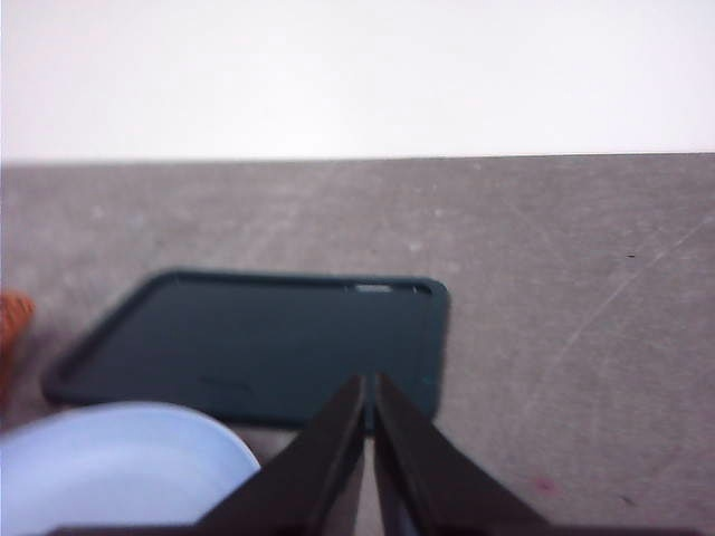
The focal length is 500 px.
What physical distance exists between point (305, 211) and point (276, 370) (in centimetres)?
28.5

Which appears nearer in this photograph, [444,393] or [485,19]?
[444,393]

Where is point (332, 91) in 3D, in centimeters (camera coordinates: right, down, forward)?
(-4.8, -24.4, 70.3)

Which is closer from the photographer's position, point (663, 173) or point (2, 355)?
point (2, 355)

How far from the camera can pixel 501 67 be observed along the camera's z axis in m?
0.651

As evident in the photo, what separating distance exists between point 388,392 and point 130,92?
31.24 inches

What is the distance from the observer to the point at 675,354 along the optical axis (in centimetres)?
32.5

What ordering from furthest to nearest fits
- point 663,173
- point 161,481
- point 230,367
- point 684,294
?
point 663,173 → point 684,294 → point 230,367 → point 161,481

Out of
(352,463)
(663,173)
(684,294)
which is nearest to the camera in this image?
(352,463)

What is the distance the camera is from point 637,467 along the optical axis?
25.4cm

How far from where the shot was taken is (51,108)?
79.5 cm

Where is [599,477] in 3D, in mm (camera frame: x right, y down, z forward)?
(115, 104, 251)

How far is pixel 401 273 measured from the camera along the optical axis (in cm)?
44.0

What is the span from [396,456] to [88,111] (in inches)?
34.26

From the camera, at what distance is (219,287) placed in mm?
431

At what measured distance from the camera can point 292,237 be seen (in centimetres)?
52.1

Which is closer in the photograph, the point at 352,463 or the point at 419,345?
the point at 352,463

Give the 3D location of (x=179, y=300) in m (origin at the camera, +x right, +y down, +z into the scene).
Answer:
(-0.154, 0.028, 0.416)

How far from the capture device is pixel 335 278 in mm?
428

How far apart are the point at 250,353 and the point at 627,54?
1.886 ft

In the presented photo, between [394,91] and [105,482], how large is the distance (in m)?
0.574

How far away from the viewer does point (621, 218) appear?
0.504m

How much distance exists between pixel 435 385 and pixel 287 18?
0.558m
